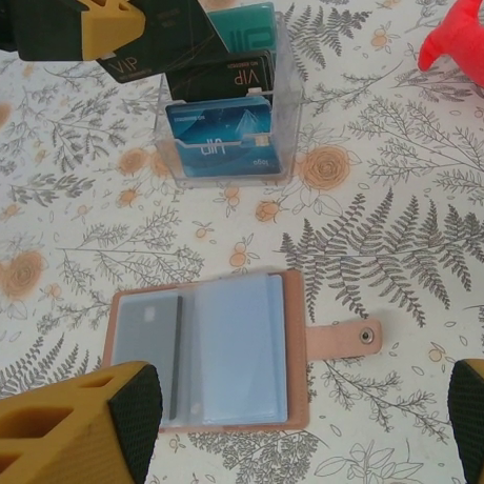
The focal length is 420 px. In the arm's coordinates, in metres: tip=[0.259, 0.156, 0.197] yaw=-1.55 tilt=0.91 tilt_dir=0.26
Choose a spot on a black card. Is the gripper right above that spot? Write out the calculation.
Black card: at (165, 29)
Going straight down, the gripper lands at: (392, 399)
Gap right in the image ≈ -0.103 m
Gap up in the image ≈ 0.206 m
Image right, in the arm's axes = (cos(yaw), sin(yaw)) = (cos(-1.55), sin(-1.55)) = (0.021, -1.000)
Image up, in the arm's axes = (-sin(yaw), cos(yaw)) = (1.000, 0.021)
Move = gap right * image right + gap up * image up = -0.103 * (0.021, -1.000) + 0.206 * (1.000, 0.021) = (0.204, 0.107) m
Goal = tip + move = (0.259, 0.156) + (0.204, 0.107) = (0.463, 0.263) m
Distance to move = sqrt(0.204^2 + 0.107^2) = 0.230 m
Lined up (within 0.02 m)? 0.230 >= 0.02, so no
